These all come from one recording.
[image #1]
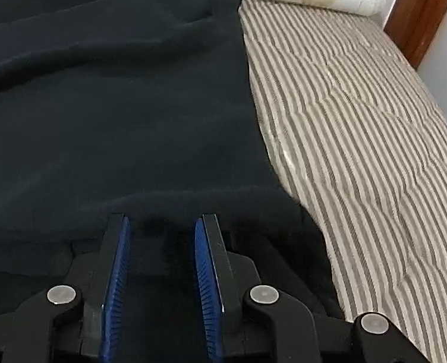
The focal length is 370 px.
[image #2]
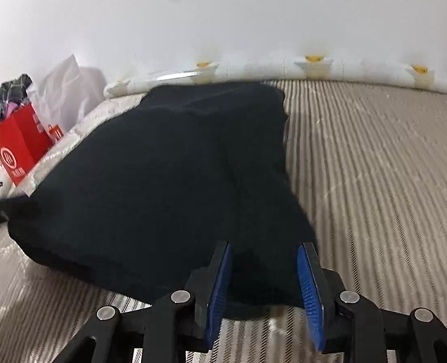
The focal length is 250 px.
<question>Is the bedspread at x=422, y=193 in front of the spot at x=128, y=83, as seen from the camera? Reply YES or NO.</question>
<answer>YES</answer>
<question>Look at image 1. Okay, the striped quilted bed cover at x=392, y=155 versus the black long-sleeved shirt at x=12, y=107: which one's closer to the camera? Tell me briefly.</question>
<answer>Going with the black long-sleeved shirt.</answer>
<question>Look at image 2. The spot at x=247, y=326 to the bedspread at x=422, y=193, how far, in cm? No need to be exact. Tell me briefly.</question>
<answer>About 21 centimetres, straight-line.</answer>
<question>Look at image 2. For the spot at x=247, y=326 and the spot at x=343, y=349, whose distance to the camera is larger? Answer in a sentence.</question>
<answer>The spot at x=247, y=326 is deeper.</answer>
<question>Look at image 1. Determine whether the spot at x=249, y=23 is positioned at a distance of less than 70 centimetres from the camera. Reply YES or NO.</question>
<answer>YES</answer>
